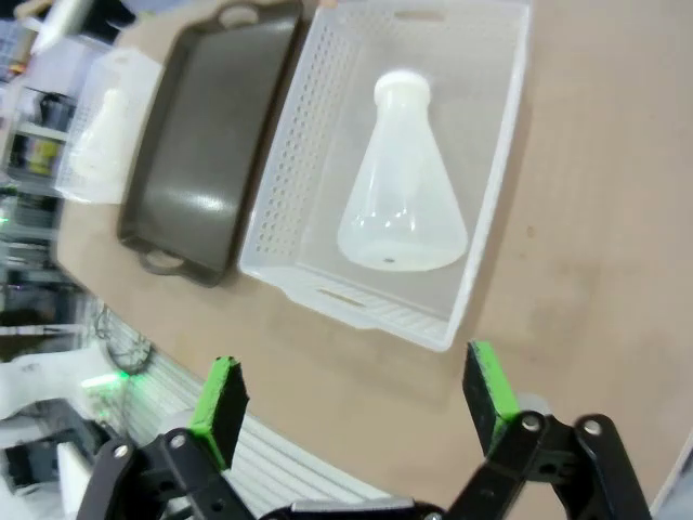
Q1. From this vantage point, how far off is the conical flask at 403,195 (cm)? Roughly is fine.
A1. The z-distance from the camera to the conical flask at 403,195 is 30 centimetres.

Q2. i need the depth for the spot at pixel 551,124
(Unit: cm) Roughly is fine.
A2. In this image, the depth of the spot at pixel 551,124 is roughly 31 centimetres.

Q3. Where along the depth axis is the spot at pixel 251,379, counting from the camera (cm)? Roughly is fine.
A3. The spot at pixel 251,379 lies at roughly 46 centimetres from the camera.

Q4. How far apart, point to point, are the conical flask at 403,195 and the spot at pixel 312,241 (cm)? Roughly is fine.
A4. A straight line from the conical flask at 403,195 to the spot at pixel 312,241 would be 15 centimetres long.

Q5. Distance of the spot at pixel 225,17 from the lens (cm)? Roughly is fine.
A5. In this image, the depth of the spot at pixel 225,17 is roughly 50 centimetres.

